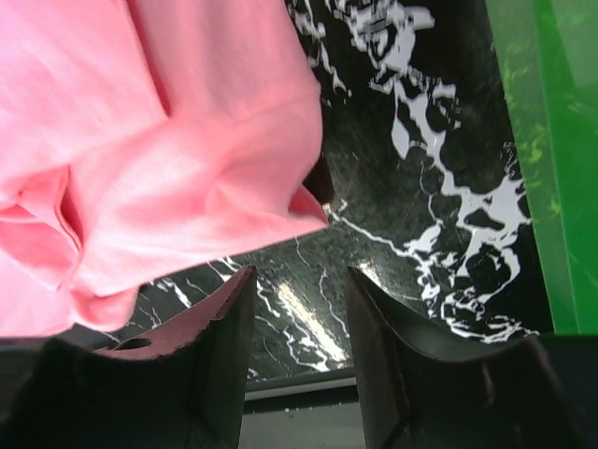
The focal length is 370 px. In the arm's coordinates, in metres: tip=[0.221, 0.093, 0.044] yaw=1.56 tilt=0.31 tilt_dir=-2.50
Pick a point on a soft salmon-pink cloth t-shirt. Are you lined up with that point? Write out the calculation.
Soft salmon-pink cloth t-shirt: pixel (161, 122)
Spot straight below the gripper: (313, 223)
Gap right in the image ≈ -0.058 m
Gap up in the image ≈ 0.054 m
Image right, in the arm's axes = (cos(yaw), sin(yaw)) = (cos(1.56), sin(1.56)) = (0.011, 1.000)
Image up, in the arm's axes = (-sin(yaw), cos(yaw)) = (-1.000, 0.011)
Move = gap right × image right + gap up × image up = -0.058 × (0.011, 1.000) + 0.054 × (-1.000, 0.011) = (-0.055, -0.057) m
New position = tip + move = (0.221, 0.093) + (-0.055, -0.057) = (0.166, 0.036) m
Length of the move = √((-0.055)² + (-0.057)²) = 0.079 m
Lined up (within 0.02 m)? 0.079 ≥ 0.02, so no
